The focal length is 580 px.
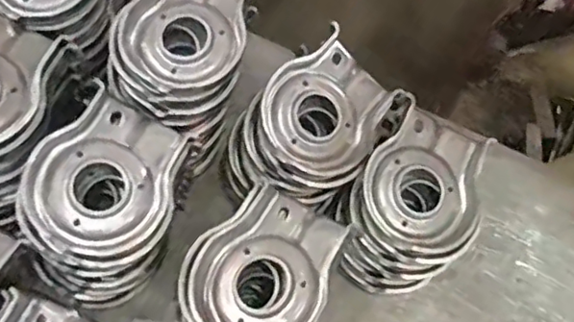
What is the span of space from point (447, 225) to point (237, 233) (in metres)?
0.181

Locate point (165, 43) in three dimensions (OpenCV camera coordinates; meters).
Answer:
(-0.109, -0.106, 0.530)

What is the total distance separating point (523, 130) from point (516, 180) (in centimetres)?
65.2

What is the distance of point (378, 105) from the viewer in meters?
0.526

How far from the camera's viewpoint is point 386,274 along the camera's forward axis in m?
0.519

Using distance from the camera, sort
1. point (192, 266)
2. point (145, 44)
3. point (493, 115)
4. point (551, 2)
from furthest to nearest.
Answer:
point (551, 2) → point (493, 115) → point (145, 44) → point (192, 266)

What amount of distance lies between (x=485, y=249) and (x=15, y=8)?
48.2cm

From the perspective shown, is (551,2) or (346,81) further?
(551,2)

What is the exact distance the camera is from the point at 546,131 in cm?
121.5

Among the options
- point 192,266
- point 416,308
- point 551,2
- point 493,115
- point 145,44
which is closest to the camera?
point 192,266

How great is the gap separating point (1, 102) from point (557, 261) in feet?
1.717

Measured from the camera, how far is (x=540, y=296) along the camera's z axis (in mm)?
564

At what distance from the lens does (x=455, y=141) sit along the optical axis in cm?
51.7

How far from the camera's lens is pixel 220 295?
44.3 centimetres

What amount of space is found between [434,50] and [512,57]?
0.420m

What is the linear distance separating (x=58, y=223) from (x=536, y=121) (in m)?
1.049

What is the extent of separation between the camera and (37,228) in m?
0.441

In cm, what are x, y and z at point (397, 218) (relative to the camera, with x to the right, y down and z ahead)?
(9.3, 4.9, 49.1)

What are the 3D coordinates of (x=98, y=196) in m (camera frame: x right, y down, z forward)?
(-0.164, 0.031, 0.516)

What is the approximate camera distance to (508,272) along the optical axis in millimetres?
569

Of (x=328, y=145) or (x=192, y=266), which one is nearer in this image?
(x=192, y=266)

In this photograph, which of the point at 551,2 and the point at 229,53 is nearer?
the point at 229,53

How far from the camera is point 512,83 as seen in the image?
1.305m
